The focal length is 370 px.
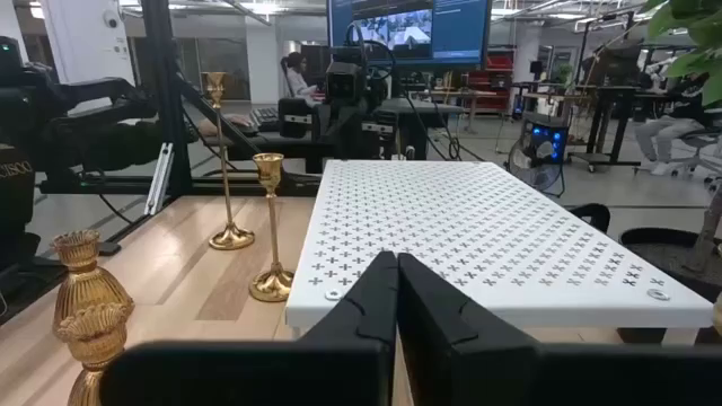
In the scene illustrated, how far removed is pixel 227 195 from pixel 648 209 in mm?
3932

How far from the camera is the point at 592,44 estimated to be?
4280 mm

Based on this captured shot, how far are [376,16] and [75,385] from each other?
3.922 ft

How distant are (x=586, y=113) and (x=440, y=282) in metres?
5.535

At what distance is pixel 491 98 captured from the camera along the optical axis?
4726 mm

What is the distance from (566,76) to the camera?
170.84 inches

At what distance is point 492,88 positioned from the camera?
4.687 m

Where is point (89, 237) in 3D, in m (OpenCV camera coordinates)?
(-0.266, 0.032, 0.354)

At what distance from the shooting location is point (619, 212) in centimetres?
320.3

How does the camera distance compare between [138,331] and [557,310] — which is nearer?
[557,310]

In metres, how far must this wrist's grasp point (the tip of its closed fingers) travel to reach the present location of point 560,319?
0.122

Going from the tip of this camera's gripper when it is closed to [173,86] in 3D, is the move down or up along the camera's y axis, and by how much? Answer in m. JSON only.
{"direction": "up", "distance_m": 0.243}

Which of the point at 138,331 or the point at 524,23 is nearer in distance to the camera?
the point at 138,331

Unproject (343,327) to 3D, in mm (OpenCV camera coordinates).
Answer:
(-3, 21, 62)

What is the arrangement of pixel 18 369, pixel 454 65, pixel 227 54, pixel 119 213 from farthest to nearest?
pixel 227 54 → pixel 454 65 → pixel 119 213 → pixel 18 369

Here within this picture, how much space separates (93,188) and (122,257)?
35.6 centimetres

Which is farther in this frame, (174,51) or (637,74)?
(637,74)

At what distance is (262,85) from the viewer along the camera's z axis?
13.946 ft

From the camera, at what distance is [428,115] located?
44.72 inches

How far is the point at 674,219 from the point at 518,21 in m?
2.788

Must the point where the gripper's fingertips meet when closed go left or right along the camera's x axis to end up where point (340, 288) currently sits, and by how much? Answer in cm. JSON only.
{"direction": "left", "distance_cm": 2.2}

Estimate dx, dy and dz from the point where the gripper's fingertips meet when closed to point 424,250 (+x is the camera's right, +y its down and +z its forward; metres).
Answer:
(0.029, 0.011, 0.128)

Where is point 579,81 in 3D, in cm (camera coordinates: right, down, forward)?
(261.5, -148.5, 439.5)

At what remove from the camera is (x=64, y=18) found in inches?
121.90

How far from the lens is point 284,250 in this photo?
1.737ft

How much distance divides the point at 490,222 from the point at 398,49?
39.53 inches

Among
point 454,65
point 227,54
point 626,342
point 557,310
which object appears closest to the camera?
point 557,310
